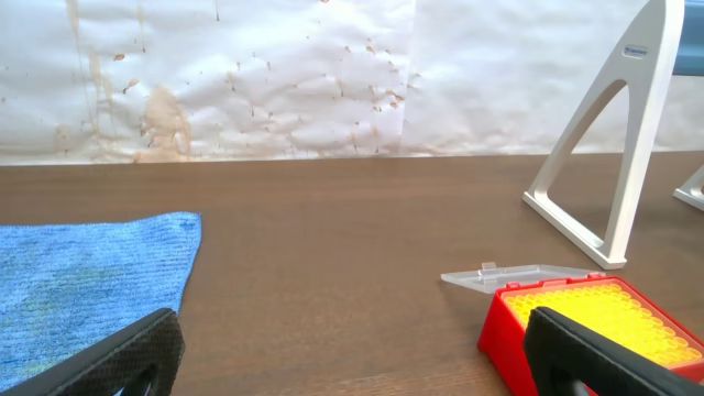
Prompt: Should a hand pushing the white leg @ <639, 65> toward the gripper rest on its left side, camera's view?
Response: No.

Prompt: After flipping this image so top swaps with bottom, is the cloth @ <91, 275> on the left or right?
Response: Left.

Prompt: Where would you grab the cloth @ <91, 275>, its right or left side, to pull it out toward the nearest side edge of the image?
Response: Left.

